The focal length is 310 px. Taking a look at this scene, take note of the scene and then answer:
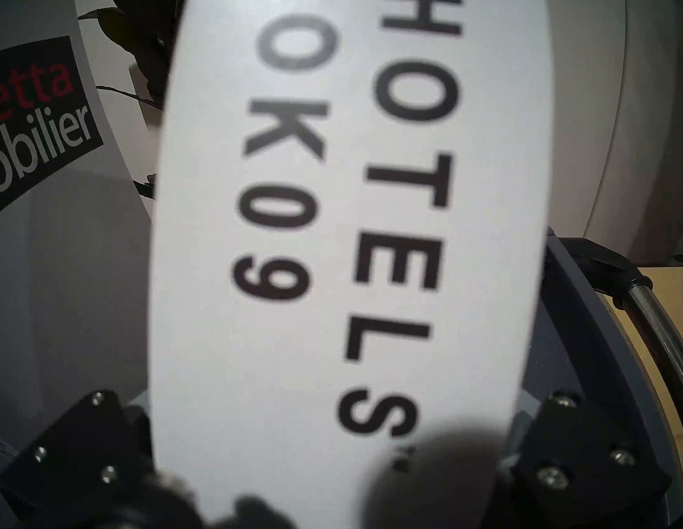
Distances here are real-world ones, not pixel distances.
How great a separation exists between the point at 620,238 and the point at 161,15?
6.957 ft

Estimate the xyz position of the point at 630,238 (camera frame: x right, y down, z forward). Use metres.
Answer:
(1.480, -0.132, 1.343)

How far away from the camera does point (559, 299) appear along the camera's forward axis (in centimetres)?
22.0

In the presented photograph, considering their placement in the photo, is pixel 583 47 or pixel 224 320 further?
pixel 583 47

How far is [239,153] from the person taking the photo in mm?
52

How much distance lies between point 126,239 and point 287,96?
0.624ft

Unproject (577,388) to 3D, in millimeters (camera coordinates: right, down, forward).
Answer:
(162, 85, 186)

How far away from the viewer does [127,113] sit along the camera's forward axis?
4.099 feet

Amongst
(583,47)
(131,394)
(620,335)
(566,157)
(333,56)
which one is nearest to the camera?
(333,56)

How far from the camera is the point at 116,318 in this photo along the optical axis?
0.568 ft

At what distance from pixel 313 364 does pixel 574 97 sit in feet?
4.25

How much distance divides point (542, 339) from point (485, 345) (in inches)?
8.23

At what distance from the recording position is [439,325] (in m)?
0.06

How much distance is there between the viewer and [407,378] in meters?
0.06

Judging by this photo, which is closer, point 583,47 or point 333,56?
point 333,56

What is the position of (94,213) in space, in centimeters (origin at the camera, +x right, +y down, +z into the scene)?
(-14.5, -3.0, 16.0)

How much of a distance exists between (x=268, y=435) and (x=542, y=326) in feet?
0.81

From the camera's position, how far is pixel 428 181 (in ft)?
0.19

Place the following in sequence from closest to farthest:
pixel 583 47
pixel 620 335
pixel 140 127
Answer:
pixel 620 335
pixel 583 47
pixel 140 127

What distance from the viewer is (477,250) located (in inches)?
2.27

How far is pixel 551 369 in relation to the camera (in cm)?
20.1

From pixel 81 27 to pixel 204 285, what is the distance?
184.2cm

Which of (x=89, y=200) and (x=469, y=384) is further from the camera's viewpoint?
(x=89, y=200)
